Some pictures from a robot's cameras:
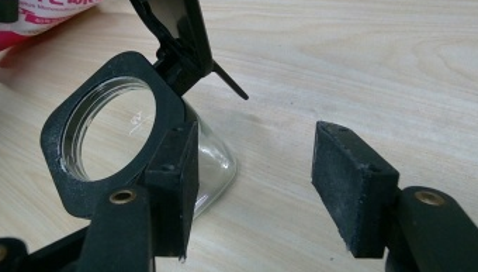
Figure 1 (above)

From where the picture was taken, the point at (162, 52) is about 15 cm away.
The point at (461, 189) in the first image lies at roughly 16 cm from the camera.
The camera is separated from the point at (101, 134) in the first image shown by 26 cm.
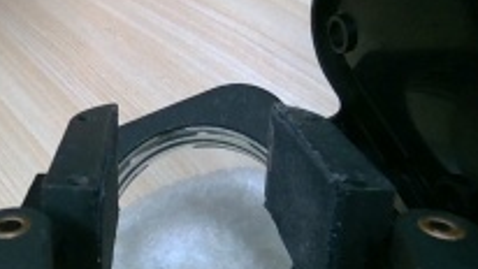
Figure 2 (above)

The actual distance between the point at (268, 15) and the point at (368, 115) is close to 15 cm.
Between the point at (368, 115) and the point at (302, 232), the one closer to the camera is the point at (302, 232).
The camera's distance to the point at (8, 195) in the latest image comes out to 24 cm.
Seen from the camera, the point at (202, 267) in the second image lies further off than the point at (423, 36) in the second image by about 4 cm.
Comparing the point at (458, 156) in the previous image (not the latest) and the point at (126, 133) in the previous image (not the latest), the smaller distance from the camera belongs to the point at (458, 156) in the previous image (not the latest).
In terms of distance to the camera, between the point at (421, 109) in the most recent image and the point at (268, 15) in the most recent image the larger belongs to the point at (268, 15) in the most recent image.
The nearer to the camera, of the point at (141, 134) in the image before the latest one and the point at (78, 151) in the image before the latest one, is the point at (78, 151) in the image before the latest one.
